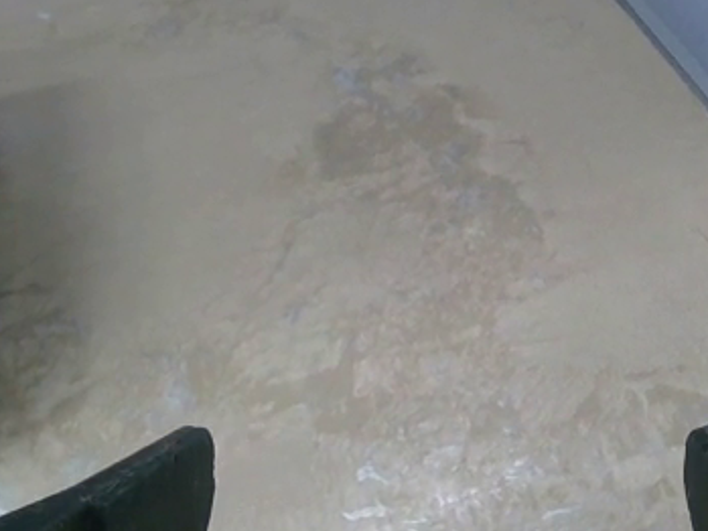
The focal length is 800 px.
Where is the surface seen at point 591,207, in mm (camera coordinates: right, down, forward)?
(104, -25, 343)

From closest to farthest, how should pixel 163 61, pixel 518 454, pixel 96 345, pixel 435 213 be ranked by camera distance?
pixel 518 454 → pixel 96 345 → pixel 435 213 → pixel 163 61

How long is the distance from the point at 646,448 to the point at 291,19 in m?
0.29

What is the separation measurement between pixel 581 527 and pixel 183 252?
19.8cm

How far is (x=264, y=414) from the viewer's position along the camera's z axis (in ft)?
0.97

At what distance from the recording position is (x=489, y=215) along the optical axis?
34.5 centimetres

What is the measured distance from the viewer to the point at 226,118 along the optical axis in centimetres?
40.1

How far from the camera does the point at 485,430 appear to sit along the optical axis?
282 mm

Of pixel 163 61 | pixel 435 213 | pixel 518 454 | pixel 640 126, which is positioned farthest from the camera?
pixel 163 61

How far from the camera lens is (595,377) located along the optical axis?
291 millimetres

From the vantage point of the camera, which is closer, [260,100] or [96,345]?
[96,345]

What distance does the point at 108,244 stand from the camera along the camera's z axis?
358 millimetres

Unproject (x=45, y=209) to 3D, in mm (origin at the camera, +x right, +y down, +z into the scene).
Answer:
(-135, -23, 374)

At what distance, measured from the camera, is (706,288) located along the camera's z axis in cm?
31.1

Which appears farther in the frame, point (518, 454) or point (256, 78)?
point (256, 78)

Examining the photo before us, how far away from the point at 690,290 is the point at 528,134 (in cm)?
11.0

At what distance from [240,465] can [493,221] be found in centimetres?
14.7

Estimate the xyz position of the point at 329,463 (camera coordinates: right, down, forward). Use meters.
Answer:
(-0.009, 0.070, 0.281)

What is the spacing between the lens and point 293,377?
12.01 inches

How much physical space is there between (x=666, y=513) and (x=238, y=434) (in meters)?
0.15

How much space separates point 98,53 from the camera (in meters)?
0.44

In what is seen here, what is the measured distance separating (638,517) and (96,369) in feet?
0.69
